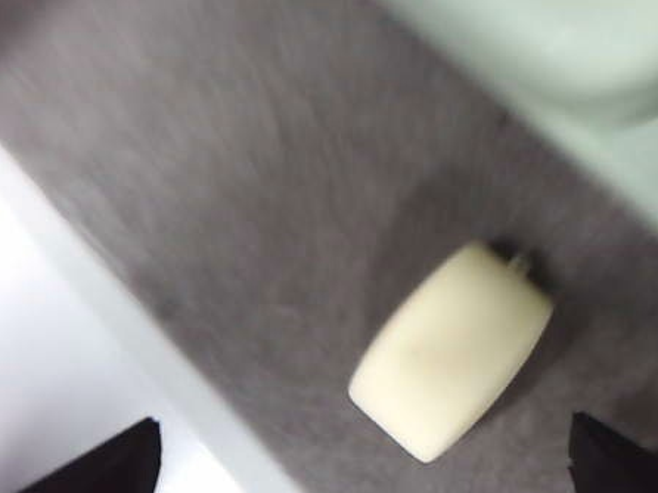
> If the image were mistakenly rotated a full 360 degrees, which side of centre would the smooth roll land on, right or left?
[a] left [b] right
b
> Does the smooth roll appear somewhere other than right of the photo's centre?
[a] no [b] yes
a
